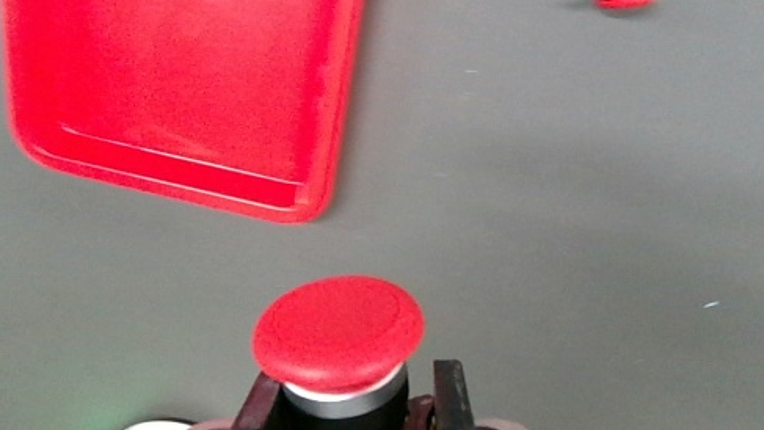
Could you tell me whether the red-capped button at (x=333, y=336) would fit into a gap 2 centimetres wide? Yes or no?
no

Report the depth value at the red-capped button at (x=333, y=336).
approximately 13.6 centimetres

